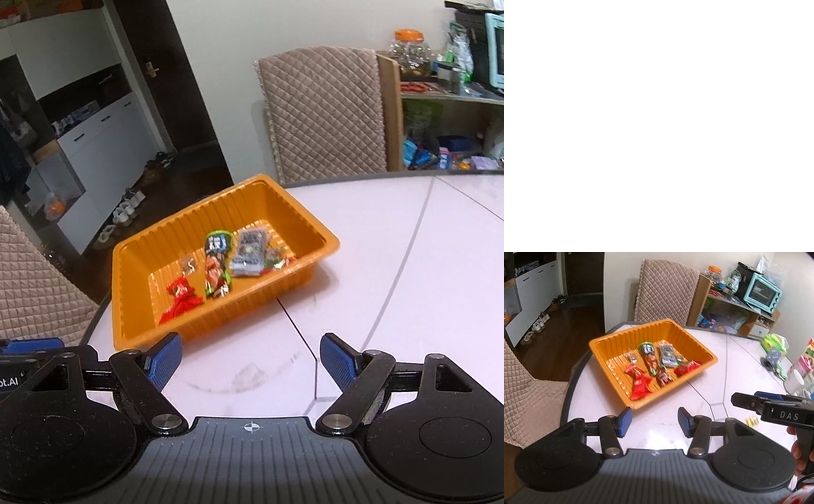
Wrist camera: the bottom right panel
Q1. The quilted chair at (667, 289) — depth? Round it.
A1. 37 in

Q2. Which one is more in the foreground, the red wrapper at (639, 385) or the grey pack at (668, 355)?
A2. The red wrapper

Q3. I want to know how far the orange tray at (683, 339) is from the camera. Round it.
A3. 17 in

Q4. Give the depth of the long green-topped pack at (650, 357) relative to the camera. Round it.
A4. 15 in

